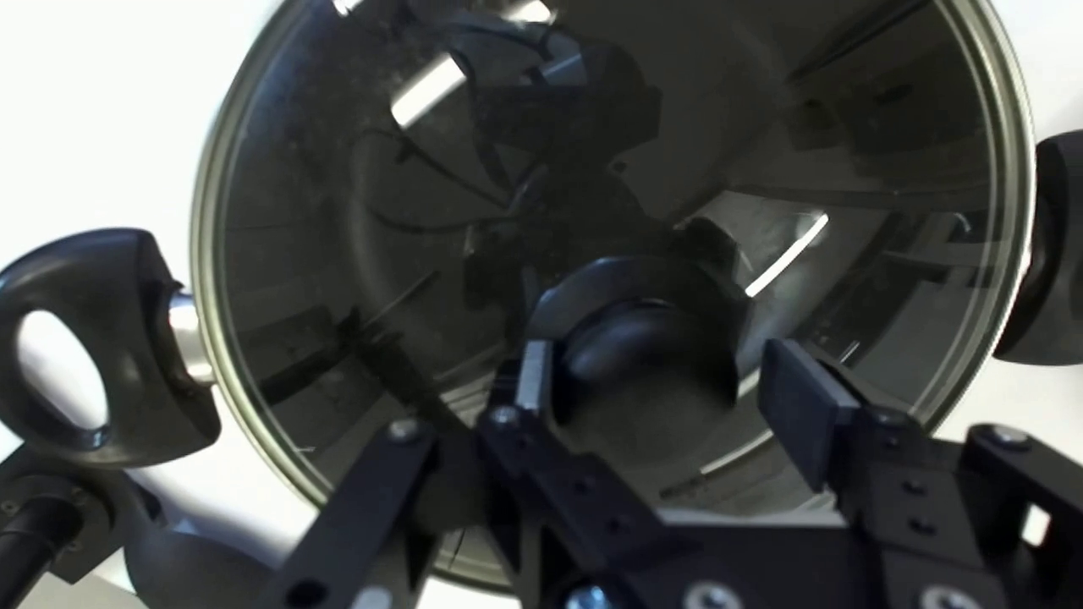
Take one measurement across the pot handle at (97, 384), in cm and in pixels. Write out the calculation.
Physical span: about 8.0 cm
Edge pixels: (49, 244), (125, 466)
Apparent span = sqrt((125 - 49)^2 + (466 - 244)^2) = 235 px
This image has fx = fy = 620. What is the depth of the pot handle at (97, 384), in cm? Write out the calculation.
Distance from the camera = focal length * physical span / apparent span = 620 * 8.0 / 235 = 21.1 cm
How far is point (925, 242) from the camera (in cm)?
19.5
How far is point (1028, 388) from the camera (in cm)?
36.5
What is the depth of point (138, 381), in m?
0.21
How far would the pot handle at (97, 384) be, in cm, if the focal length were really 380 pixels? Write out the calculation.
Distance from the camera = focal length * physical span / apparent span = 380 * 8.0 / 235 = 12.9 cm
